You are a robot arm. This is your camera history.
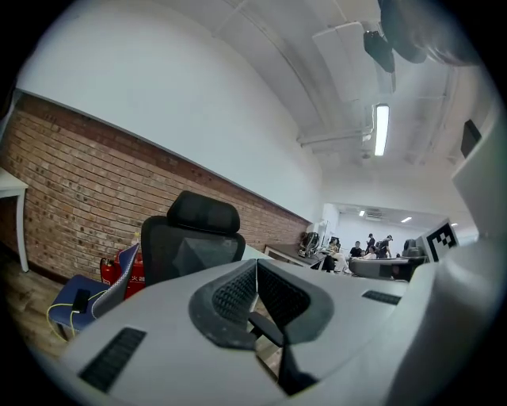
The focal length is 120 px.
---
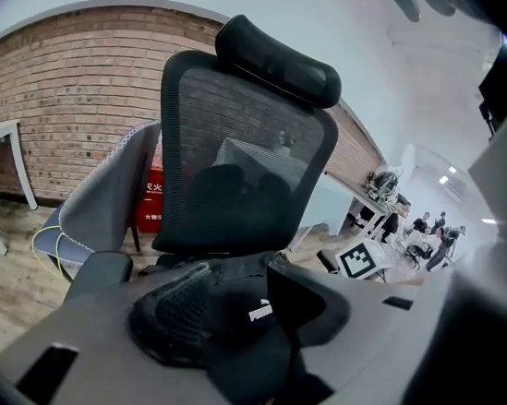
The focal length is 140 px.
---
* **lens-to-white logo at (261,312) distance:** 1 foot
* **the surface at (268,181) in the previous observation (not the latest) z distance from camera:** 5 feet
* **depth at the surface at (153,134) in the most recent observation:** 1 foot
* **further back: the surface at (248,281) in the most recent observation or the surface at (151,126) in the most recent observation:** The surface at (248,281) in the most recent observation
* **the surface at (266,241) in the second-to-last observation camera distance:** 6 feet
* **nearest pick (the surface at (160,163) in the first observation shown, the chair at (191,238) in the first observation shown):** The chair at (191,238) in the first observation shown
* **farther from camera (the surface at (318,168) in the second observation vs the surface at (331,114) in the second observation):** The surface at (331,114) in the second observation
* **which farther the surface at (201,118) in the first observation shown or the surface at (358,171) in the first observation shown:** The surface at (358,171) in the first observation shown
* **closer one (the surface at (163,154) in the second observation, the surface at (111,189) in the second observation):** The surface at (111,189) in the second observation
